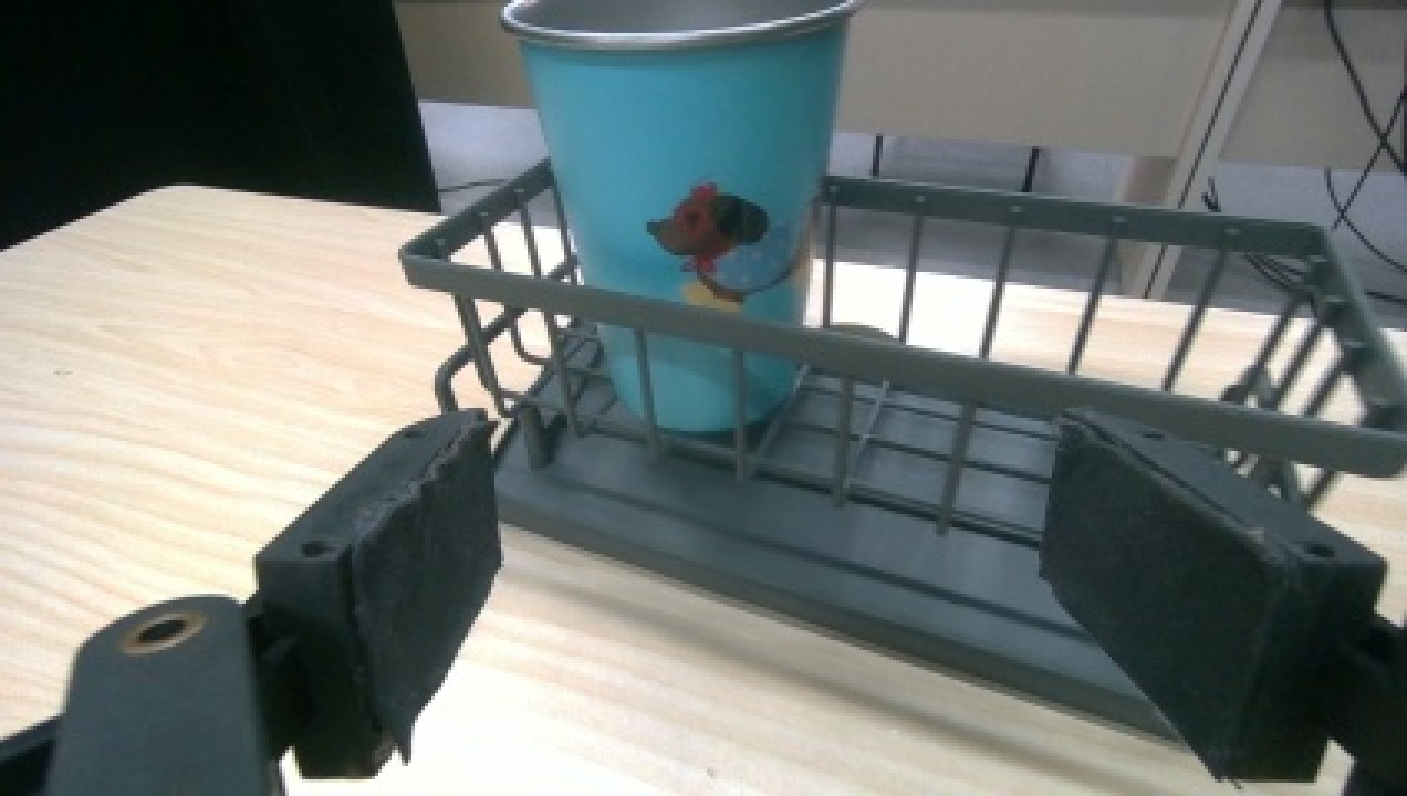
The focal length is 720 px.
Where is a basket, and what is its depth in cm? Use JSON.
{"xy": [841, 555], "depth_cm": 21.6}
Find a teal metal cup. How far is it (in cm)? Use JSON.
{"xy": [685, 87], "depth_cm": 14.9}
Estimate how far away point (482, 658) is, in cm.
21.6
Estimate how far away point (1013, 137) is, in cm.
136.7
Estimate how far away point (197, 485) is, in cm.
28.3
